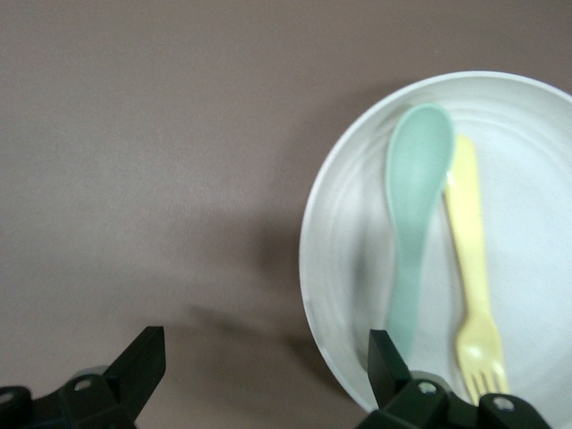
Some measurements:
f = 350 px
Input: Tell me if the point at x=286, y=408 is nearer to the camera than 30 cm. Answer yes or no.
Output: yes
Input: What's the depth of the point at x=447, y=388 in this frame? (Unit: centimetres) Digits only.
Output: 10.6
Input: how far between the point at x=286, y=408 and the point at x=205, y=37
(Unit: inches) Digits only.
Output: 8.6
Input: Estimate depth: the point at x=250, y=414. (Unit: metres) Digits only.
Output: 0.192
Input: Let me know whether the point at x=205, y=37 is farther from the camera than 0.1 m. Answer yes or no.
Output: yes
